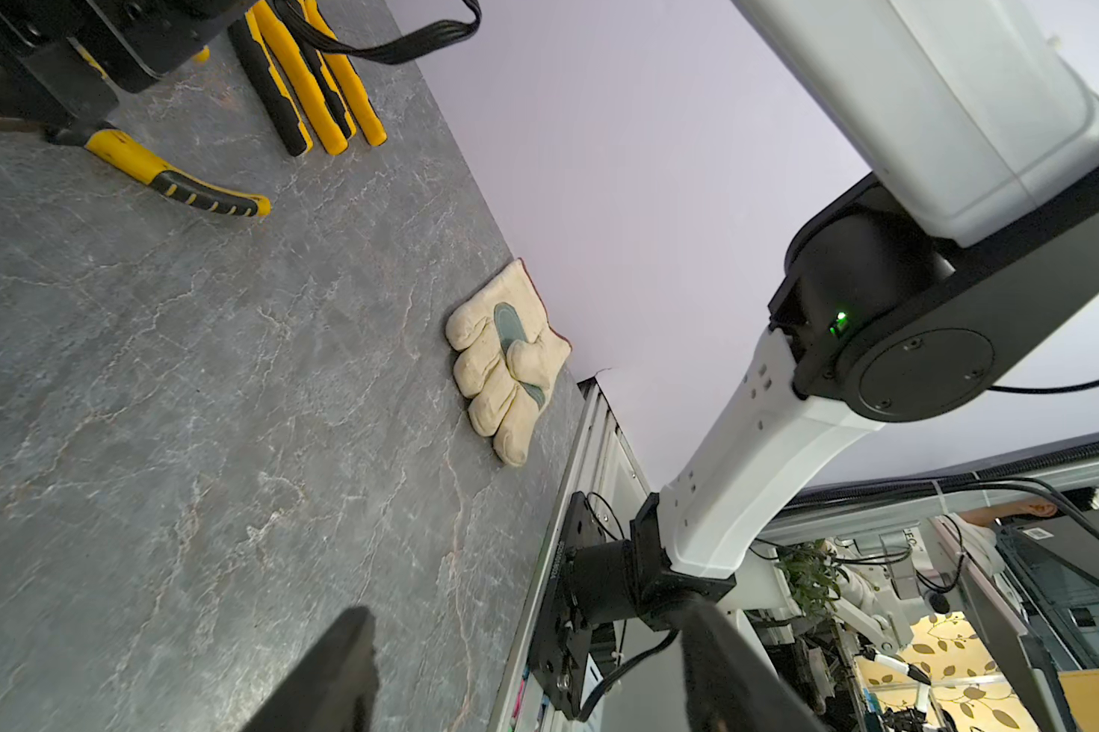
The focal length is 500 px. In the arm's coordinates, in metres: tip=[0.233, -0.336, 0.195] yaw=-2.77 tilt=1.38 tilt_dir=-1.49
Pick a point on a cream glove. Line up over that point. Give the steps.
Cream glove: pixel (516, 352)
Spot straight below the gripper: (79, 731)
Error right in the image ≈ 0.216 m
Error up in the image ≈ 0.313 m
Image right, in the arm's axes = (cos(yaw), sin(yaw)) = (cos(-2.77), sin(-2.77)) = (-0.932, -0.363)
Image up, in the arm's axes = (-sin(yaw), cos(yaw)) = (0.363, -0.932)
Move = error right × image right + error up × image up = 0.216 × (-0.932, -0.363) + 0.313 × (0.363, -0.932) = (-0.088, -0.370) m
New position = tip + move = (0.233, -0.336) + (-0.088, -0.370) = (0.145, -0.706) m
Length of the move = √((-0.088)² + (-0.370)²) = 0.380 m
Lined up before moving (within 0.02 m)? 0.380 ≥ 0.02, so no
